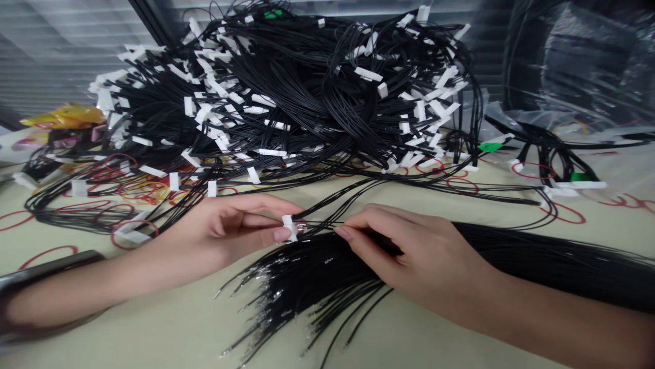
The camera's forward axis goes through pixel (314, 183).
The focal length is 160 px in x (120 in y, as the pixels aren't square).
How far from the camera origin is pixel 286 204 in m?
0.136

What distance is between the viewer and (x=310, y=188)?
21.0 centimetres

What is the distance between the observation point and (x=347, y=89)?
221 mm

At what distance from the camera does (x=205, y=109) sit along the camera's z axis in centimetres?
18.3

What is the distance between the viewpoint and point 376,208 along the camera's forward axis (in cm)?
11.9

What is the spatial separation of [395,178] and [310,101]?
0.551 ft

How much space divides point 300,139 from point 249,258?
0.603 ft

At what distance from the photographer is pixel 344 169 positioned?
0.217 meters

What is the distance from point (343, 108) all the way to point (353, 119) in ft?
0.064

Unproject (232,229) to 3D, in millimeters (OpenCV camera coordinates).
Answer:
(-75, 56, 147)

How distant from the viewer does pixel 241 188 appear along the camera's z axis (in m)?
0.211

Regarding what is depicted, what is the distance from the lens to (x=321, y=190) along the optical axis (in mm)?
207

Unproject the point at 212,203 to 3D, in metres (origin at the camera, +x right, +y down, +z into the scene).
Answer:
(-0.073, 0.019, 0.115)

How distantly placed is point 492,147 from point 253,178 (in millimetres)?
312

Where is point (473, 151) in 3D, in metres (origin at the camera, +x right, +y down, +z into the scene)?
(0.225, -0.059, 0.228)

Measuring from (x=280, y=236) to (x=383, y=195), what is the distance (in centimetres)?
13.7

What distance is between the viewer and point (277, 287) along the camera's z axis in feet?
0.393
